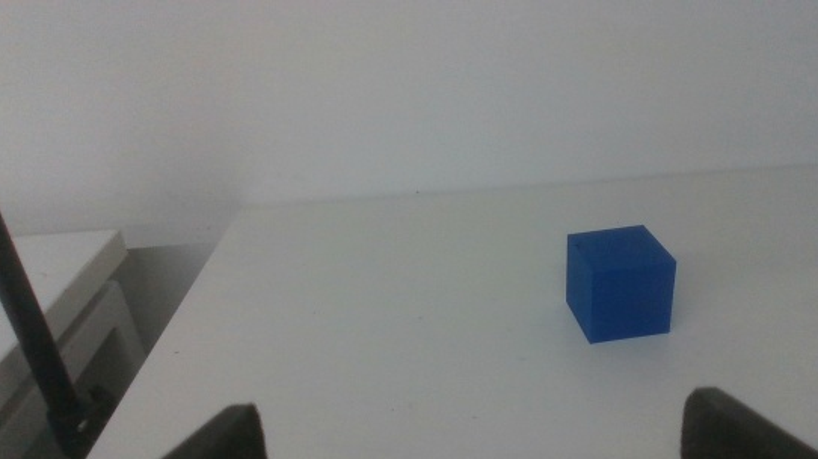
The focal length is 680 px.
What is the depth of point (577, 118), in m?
0.605
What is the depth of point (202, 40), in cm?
56.7
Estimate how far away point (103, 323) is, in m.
0.560
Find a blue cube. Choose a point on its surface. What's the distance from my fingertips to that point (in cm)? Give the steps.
Where the fingertips would meet: at (479, 450), depth ≈ 11.9 cm
Blue cube: at (619, 261), depth ≈ 39.5 cm
Forward = object depth - fingertip depth = 39.5 - 11.9 = 27.6 cm
Right of the fingertips ≈ 9.0 cm
Down from the fingertips ≈ -3.7 cm
Distance = √(forward² + right² + down²) = √(27.6² + 9.0² + (-3.7)²) = 29.3 cm
